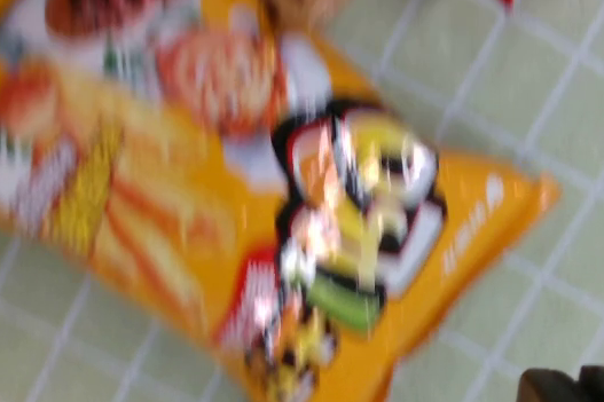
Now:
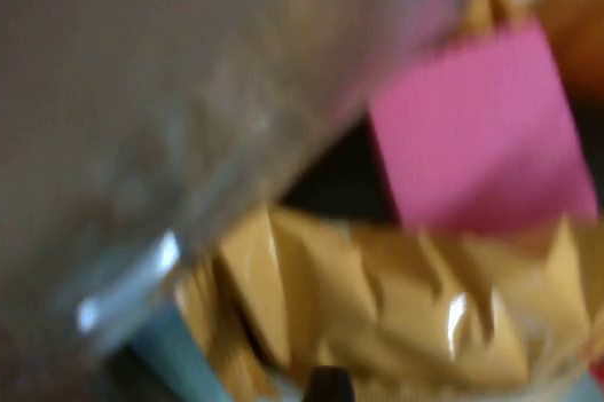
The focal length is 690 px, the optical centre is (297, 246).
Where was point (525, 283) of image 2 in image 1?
out of view
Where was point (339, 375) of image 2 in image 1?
on the gripper
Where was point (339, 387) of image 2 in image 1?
on the gripper
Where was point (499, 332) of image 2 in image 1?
out of view
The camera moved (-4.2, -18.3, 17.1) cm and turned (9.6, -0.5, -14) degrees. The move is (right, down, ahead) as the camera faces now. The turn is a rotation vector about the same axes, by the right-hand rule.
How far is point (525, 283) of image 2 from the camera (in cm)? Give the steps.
Match in image 1: out of view, so can't triangulate
Depth by eye ≈ 13.1 cm
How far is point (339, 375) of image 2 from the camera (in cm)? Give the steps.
Match in image 1: it moves with the camera, so can't triangulate
Depth by eye ≈ 10.7 cm
